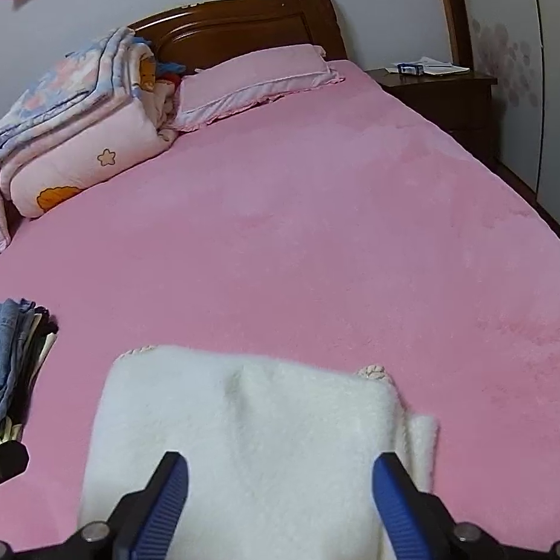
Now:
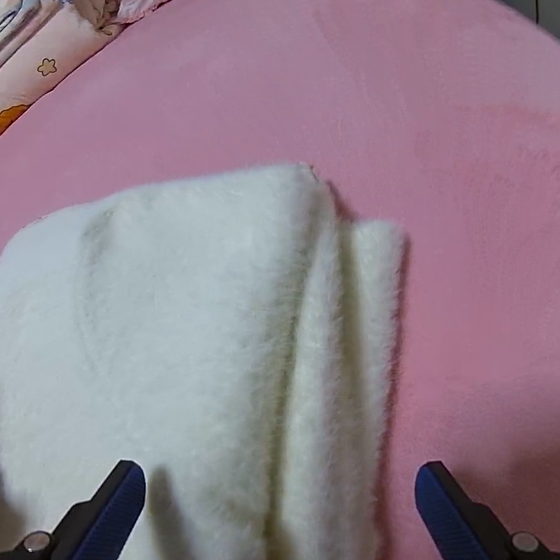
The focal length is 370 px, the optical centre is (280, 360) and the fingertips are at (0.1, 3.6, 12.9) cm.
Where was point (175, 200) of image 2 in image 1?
[294, 381]
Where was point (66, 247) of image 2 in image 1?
[205, 398]
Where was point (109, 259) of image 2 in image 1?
[251, 419]
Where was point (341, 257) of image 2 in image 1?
[407, 442]
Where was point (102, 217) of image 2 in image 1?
[233, 378]
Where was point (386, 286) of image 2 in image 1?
[427, 458]
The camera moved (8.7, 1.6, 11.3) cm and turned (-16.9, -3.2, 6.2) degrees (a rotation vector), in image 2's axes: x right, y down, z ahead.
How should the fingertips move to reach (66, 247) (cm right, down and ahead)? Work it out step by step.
Same point in image 1: (205, 398)
Lens distortion: too large to triangulate
Depth by eye: about 19.9 cm
Right of the camera: about -13.6 cm
Down from the camera: about -7.2 cm
Offset = (right, down, depth) - fingertips = (-13.6, -7.2, 19.9) - (0.1, 3.6, 12.9) = (-13.7, -10.8, 7.0) cm
Is that point where the fingertips would close? no
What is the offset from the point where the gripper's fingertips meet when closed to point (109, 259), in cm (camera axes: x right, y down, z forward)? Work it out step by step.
Same point in image 1: (251, 419)
Lens distortion: too large to triangulate
Depth by eye: about 18.4 cm
Right of the camera: about -9.5 cm
Down from the camera: about -5.6 cm
Offset = (right, down, depth) - fingertips = (-9.5, -5.6, 18.4) - (0.1, 3.6, 12.9) = (-9.6, -9.2, 5.5) cm
Is that point where the fingertips would close? no
